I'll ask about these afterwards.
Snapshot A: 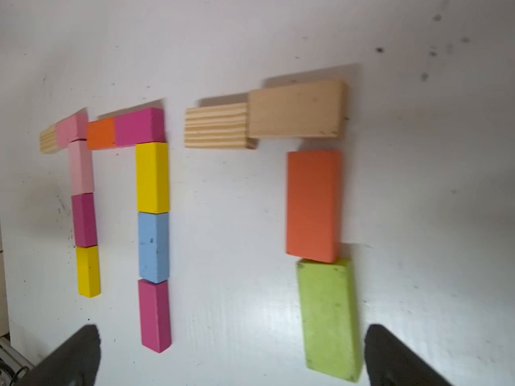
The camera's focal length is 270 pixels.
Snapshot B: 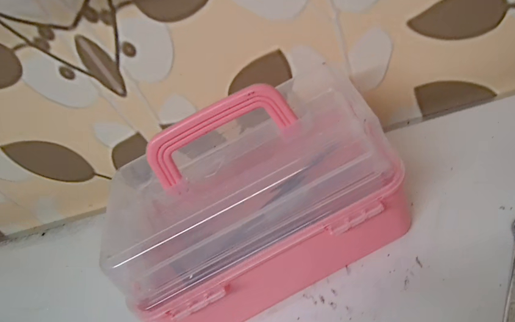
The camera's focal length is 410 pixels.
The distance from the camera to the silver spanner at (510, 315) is 0.28 metres.
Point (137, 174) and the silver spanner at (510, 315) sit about 0.37 metres from each other.
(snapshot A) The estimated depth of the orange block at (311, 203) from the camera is 0.16 metres.
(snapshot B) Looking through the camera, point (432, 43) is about 0.47 metres away.
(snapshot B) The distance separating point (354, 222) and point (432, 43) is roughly 0.25 metres.
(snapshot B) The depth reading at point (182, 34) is 0.53 metres.
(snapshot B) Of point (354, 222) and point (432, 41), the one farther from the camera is point (432, 41).
